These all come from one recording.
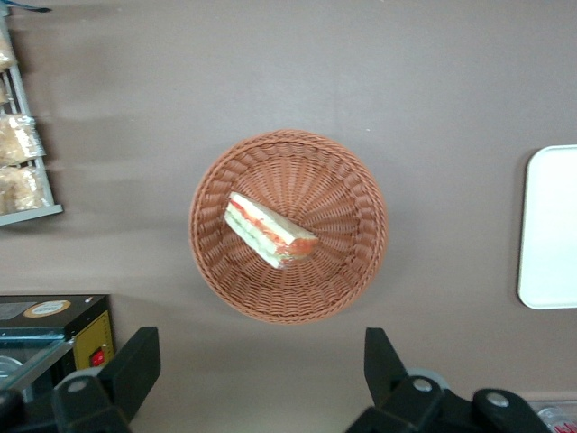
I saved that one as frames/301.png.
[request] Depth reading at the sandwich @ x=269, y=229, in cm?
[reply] 46.4 cm
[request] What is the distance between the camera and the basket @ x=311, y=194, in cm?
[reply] 54.4 cm
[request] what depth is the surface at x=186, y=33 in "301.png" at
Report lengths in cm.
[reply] 52.2 cm
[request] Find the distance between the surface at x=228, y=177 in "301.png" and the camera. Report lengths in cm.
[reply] 53.0 cm
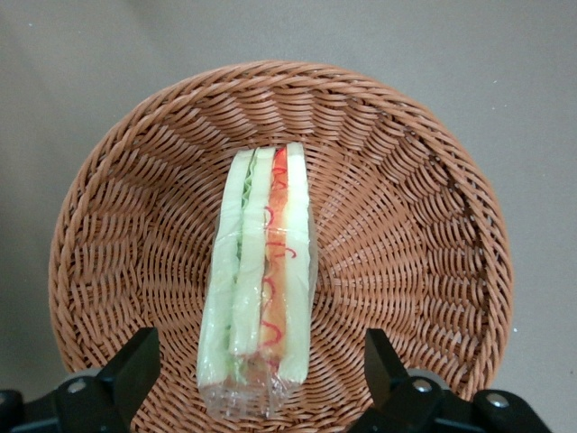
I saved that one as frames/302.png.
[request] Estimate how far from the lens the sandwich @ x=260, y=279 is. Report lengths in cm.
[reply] 16.7 cm
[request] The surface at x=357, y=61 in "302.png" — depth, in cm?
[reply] 25.5 cm
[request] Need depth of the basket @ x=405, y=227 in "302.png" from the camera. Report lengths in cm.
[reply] 25.5 cm
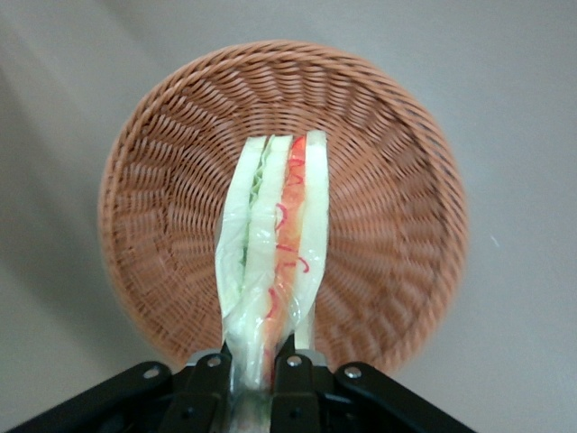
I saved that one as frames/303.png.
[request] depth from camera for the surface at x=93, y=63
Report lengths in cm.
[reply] 31.9 cm
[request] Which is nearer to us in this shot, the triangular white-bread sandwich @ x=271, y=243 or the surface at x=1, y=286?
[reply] the triangular white-bread sandwich @ x=271, y=243
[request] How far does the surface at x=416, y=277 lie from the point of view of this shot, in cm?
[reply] 28.8 cm
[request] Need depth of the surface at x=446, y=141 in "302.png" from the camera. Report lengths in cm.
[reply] 20.6 cm
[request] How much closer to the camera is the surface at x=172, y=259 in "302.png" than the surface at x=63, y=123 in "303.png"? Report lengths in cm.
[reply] 7.2 cm
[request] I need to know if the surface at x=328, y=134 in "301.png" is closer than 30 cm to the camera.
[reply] no
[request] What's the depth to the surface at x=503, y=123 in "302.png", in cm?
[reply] 26.1 cm
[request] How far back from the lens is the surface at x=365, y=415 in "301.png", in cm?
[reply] 8.5 cm
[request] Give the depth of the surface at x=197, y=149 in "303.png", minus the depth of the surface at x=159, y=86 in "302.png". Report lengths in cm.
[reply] 5.7 cm
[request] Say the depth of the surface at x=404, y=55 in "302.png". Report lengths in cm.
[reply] 25.4 cm
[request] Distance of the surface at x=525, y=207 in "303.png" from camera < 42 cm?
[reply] yes
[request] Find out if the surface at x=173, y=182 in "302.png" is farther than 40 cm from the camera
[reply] no
